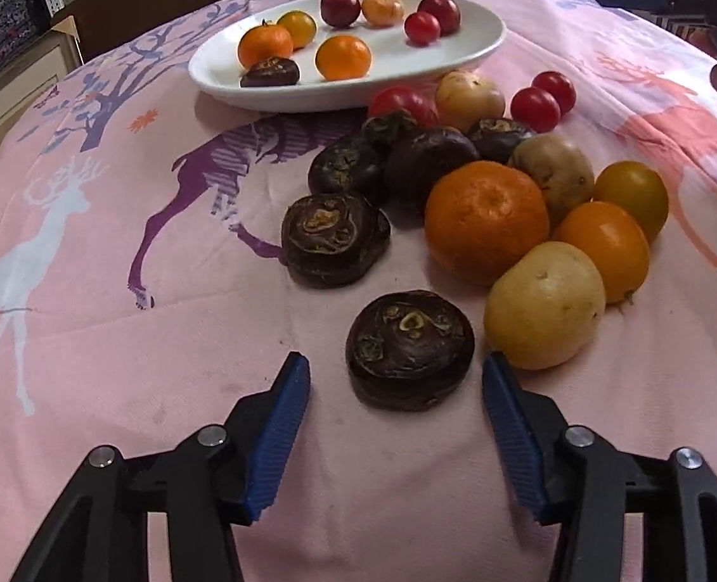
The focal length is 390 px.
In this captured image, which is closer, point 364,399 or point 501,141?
point 364,399

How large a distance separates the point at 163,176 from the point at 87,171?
0.100m

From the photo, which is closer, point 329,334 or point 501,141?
point 329,334

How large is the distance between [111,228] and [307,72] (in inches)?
7.24

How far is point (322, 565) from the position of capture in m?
0.094

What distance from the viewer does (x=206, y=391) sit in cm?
13.8

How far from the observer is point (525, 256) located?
11.5 cm

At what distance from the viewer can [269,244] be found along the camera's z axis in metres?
0.180

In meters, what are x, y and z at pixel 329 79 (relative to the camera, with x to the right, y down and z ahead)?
(-0.022, -0.139, 0.231)

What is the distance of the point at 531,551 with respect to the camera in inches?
3.39

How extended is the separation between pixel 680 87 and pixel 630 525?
1.163ft

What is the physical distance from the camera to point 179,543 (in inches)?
2.04

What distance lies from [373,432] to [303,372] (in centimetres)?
3.0

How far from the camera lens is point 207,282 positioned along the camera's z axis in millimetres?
171

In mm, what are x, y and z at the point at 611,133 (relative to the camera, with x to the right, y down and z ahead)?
(156, -96, 190)

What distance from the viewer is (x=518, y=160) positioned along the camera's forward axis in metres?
0.148

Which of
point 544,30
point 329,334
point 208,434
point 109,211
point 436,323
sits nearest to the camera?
point 208,434

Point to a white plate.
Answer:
(465,51)
